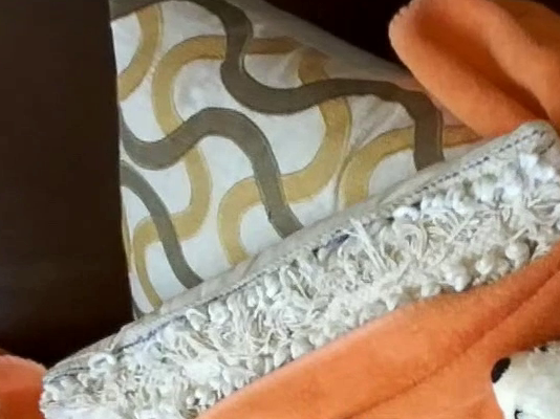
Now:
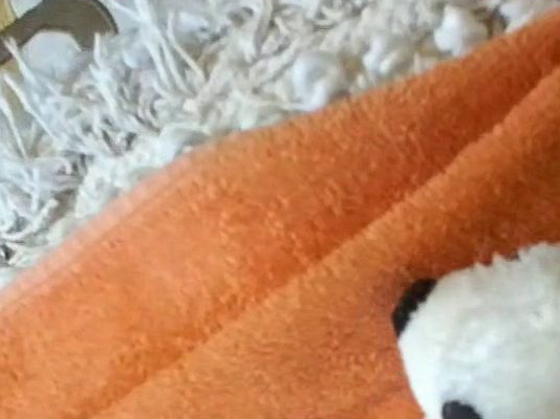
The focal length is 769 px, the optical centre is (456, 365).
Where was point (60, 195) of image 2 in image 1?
[321, 309]
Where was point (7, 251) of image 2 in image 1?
[290, 331]
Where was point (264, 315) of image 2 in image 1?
[443, 373]
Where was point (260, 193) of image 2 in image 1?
[437, 326]
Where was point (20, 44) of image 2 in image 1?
[194, 142]
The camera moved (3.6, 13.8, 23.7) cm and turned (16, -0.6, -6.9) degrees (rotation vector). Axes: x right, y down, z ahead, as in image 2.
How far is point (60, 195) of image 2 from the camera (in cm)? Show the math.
In image 1: (321, 309)
Lens distortion: small
Without the rotation = (321, 309) rotated by (-16, 0.6, 6.9) degrees = (322, 510)
Parallax in y = 510 - 195 = 315 px
Pixels from centre = 510 - 365 = 145 px
Depth = (focal length * move down - pixels from centre * move ahead) / parallax = (769 * 13.8 - 145 * 23.7) / 315 = (10612.2 - 3436.5) / 315 = 7175.7 / 315 = 22.8 cm
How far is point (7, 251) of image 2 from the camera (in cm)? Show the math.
In image 1: (290, 331)
Lens distortion: small
Without the rotation = (290, 331) rotated by (-16, 0.6, 6.9) degrees = (287, 528)
Parallax in x = 287 - 7 = 280 px
Pixels from centre = 287 - 456 = -169 px
Depth = (focal length * move right - pixels from centre * move ahead) / parallax = (769 * 3.6 - (-169) * 23.7) / 280 = (2768.4 - (-4005.3)) / 280 = 6773.7 / 280 = 24.2 cm
